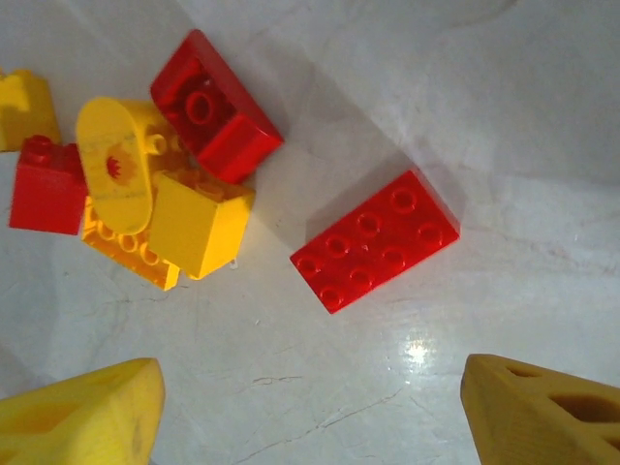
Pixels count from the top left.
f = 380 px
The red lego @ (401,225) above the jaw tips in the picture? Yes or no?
Yes

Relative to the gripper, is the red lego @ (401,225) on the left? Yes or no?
No

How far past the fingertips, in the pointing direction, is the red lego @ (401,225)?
About 0.061 meters

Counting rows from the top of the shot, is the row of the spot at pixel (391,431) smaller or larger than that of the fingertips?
Larger

